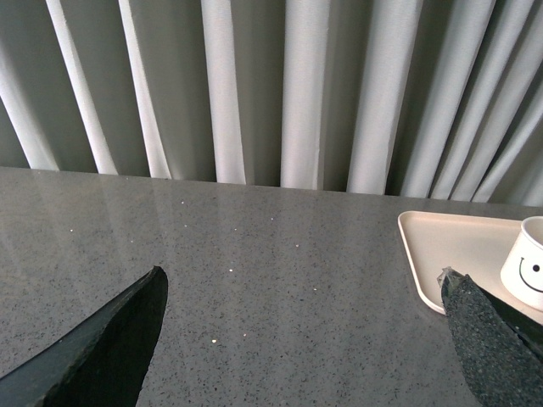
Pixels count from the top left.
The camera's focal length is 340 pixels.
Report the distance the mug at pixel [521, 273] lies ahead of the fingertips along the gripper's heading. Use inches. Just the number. 9
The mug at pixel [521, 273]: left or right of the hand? right
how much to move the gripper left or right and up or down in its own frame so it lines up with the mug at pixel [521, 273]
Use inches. 12 right / 8 down
